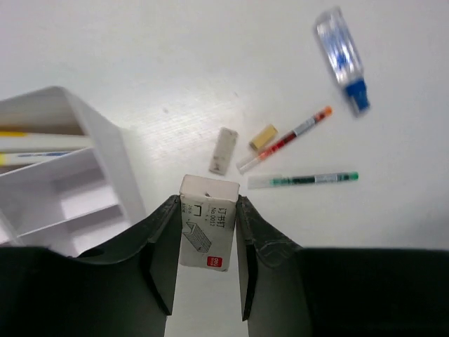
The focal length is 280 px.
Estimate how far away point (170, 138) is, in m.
0.338
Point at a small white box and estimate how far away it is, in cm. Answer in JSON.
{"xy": [208, 199], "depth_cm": 13.7}
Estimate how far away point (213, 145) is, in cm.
34.2
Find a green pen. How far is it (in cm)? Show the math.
Position in the image: (255, 182)
Opposite edges: (248, 182), (358, 177)
Span in the image = sqrt((358 - 248)^2 + (182 - 177)^2) = 110 px
Actual span: about 14.2 cm
Depth = focal length * actual span / span in the image = 280 * 14.2 / 110 = 36.1 cm
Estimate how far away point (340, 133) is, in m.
0.355
